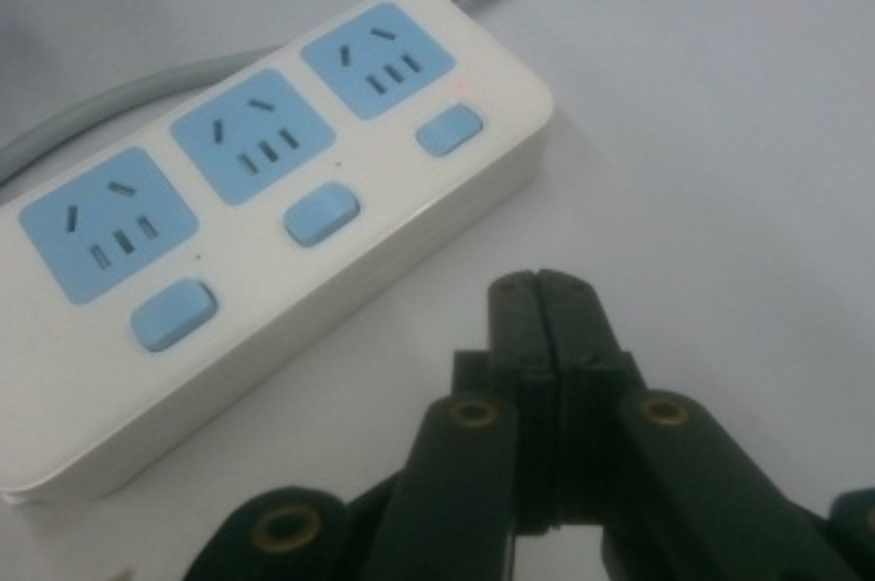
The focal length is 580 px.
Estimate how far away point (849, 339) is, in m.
0.172
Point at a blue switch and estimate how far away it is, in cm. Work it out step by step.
Location: (177, 313)
Endpoints: (159, 293), (187, 335)
Size in pixels = √((187 − 159)² + (335 − 293)²) = 50 px
Actual size ≈ 1.2 cm
Distance from the camera = focal length × actual size / size in pixels = 580 × 1.2 / 50 = 13.9 cm
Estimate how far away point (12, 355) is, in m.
0.131
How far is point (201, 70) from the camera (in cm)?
19.4
